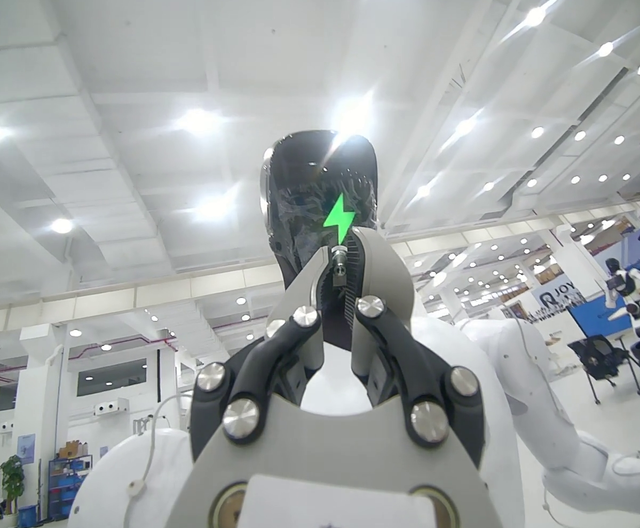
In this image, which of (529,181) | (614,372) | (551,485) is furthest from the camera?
(529,181)

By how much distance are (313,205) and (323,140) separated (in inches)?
3.14

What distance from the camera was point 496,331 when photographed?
373 millimetres

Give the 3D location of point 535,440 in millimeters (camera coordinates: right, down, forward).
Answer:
(354, 293, 398)

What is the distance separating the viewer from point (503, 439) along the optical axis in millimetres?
231

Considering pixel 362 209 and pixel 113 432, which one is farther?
pixel 113 432

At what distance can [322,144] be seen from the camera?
0.968ft

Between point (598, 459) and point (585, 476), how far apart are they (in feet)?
0.115

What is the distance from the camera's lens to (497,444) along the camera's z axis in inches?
8.86

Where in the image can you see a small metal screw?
(338, 263)

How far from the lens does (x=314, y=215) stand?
0.299 m

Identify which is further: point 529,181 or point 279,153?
point 529,181

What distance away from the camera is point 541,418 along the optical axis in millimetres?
376

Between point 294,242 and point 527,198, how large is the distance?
6.985 metres

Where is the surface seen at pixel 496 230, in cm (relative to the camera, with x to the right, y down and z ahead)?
(423.5, -79.2, 574.8)

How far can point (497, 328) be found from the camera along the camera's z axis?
376 millimetres

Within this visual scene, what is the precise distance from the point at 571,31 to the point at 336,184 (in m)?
4.845

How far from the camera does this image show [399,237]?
5452 millimetres
